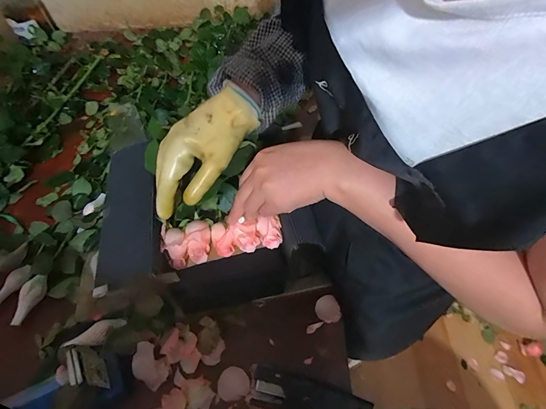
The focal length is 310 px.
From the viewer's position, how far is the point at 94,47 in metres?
1.00

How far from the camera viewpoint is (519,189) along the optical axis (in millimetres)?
170

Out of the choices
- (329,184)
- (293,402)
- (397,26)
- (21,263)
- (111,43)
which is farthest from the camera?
(111,43)

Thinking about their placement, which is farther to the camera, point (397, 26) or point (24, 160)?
point (24, 160)

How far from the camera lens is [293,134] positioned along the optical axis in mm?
555

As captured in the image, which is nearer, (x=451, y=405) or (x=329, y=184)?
(x=329, y=184)

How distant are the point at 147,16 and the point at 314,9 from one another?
3.310 feet

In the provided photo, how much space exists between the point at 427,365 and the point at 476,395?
0.550ft

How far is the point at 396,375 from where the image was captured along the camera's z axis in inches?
47.69

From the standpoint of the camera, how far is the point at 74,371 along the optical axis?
34.3 cm

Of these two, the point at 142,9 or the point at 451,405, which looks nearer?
the point at 142,9

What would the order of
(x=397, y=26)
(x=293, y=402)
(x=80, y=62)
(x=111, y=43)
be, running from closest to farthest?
1. (x=397, y=26)
2. (x=293, y=402)
3. (x=80, y=62)
4. (x=111, y=43)

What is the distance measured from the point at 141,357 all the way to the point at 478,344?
4.462ft

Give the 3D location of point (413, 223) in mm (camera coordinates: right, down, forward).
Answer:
(110, 15, 249)

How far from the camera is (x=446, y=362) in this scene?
49.22 inches

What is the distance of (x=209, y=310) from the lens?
47.0cm

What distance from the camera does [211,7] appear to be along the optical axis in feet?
3.37

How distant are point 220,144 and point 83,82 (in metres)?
0.70

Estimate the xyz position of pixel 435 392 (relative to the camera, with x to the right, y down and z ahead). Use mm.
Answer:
(591, 684, 1159)

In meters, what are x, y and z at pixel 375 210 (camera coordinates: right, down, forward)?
(0.096, 0.006, 0.299)

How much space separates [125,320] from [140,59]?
811mm

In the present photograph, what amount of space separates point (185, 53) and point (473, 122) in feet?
3.29

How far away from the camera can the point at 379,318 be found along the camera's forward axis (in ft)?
1.50
